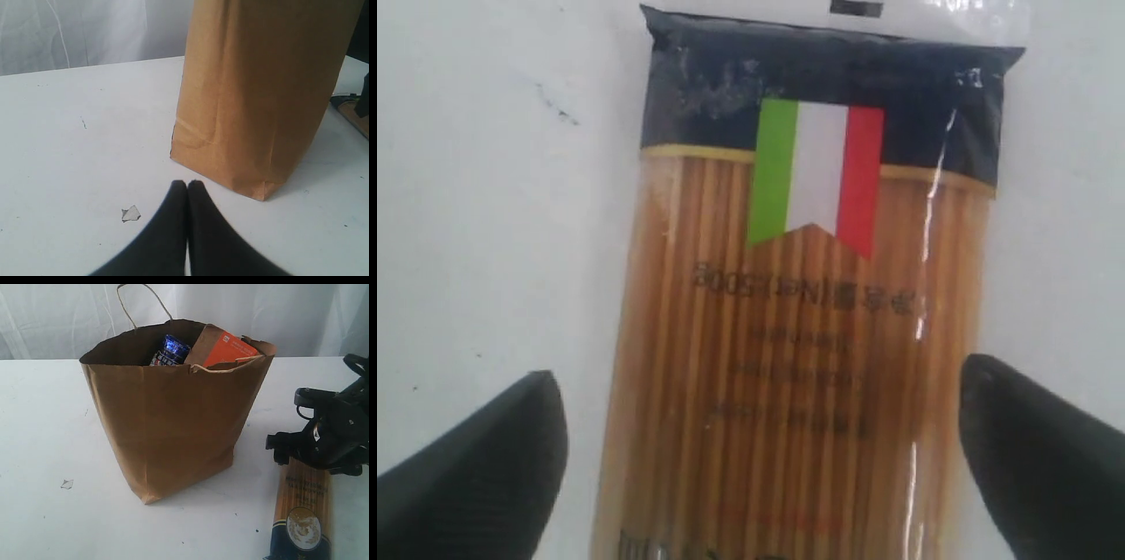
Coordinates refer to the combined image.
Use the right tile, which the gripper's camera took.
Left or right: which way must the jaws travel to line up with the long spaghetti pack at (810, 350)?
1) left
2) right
2)
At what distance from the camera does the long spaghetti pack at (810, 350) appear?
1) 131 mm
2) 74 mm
1)
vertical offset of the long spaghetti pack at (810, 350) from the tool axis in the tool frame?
up by 7 mm
